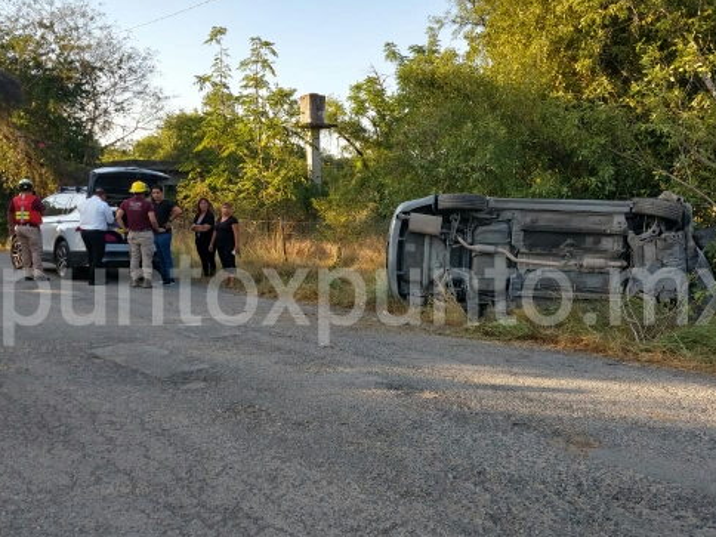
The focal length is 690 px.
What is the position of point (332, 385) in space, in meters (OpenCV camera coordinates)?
(-0.20, 0.91, 5.34)

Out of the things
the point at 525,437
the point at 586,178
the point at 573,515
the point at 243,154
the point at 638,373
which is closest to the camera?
the point at 573,515

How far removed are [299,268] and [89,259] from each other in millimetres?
3432

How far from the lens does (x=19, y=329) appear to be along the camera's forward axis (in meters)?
7.41

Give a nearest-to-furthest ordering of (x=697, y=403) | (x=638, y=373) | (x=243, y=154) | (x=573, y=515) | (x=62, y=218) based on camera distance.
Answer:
(x=573, y=515) → (x=697, y=403) → (x=638, y=373) → (x=62, y=218) → (x=243, y=154)

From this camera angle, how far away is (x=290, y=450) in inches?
157

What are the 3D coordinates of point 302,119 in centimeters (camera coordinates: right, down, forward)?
(-130, -353, 1642)

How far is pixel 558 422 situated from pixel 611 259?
3.63m

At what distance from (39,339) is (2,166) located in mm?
17228

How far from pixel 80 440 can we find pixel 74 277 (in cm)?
896

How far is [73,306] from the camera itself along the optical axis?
355 inches

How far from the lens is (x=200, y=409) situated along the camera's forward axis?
15.6 feet

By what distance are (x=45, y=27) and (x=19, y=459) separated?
22295mm

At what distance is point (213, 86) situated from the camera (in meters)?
14.9

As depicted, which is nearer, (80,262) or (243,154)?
(80,262)

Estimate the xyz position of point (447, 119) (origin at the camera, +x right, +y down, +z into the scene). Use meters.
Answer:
(1.44, -2.40, 11.14)

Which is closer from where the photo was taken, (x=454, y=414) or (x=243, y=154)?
(x=454, y=414)

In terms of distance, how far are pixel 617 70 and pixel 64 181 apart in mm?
17825

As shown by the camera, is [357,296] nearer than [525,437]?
No

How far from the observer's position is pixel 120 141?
2641cm

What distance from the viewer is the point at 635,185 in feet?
33.2

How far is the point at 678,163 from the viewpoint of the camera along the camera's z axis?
9.04m

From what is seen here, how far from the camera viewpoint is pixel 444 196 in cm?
810
